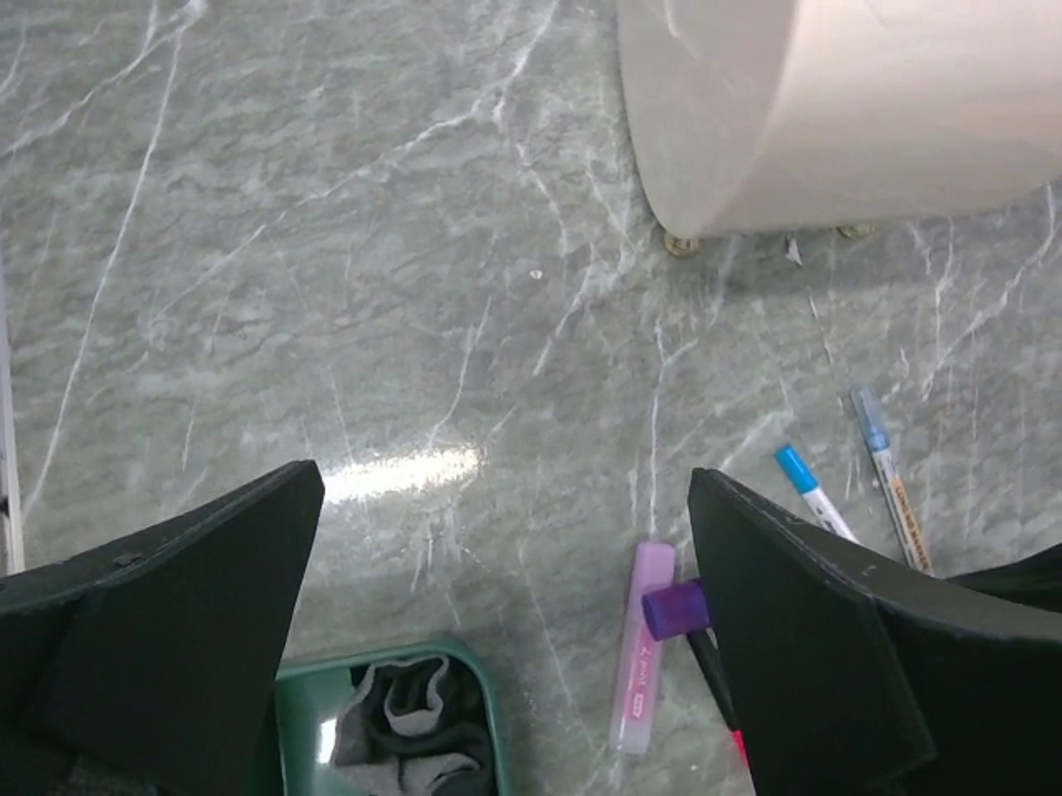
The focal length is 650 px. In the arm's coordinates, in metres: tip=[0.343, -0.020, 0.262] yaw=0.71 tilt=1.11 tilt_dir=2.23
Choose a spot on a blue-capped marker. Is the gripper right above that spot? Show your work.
Blue-capped marker: pixel (798, 473)
Where the gripper would land: (485, 522)
Error right in the picture ≈ 0.194 m
Error up in the picture ≈ 0.032 m
Picture right, in the arm's axes = (cos(yaw), sin(yaw)) = (cos(0.71), sin(0.71)) = (0.758, 0.652)
Picture up, in the arm's axes = (-sin(yaw), cos(yaw)) = (-0.652, 0.758)
Move = error right × picture right + error up × picture up = 0.194 × (0.758, 0.652) + 0.032 × (-0.652, 0.758) = (0.126, 0.151) m
New position = tip + move = (0.343, -0.020) + (0.126, 0.151) = (0.469, 0.131) m
Length of the move = √(0.126² + 0.151²) = 0.197 m
Lined up (within 0.02 m)? 0.197 ≥ 0.02, so no
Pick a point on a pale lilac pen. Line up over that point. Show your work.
Pale lilac pen: pixel (654, 556)
Where the gripper would land: (485, 522)
Error right in the picture ≈ 0.099 m
Error up in the picture ≈ -0.018 m
Picture right, in the arm's axes = (cos(yaw), sin(yaw)) = (cos(0.71), sin(0.71)) = (0.758, 0.652)
Picture up, in the arm's axes = (-sin(yaw), cos(yaw)) = (-0.652, 0.758)
Move = error right × picture right + error up × picture up = 0.099 × (0.758, 0.652) + (-0.018) × (-0.652, 0.758) = (0.087, 0.051) m
New position = tip + move = (0.343, -0.020) + (0.087, 0.051) = (0.430, 0.031) m
Length of the move = √(0.087² + 0.051²) = 0.101 m
Lined up to begin with (within 0.02 m)? 0.101 ≥ 0.02, so no
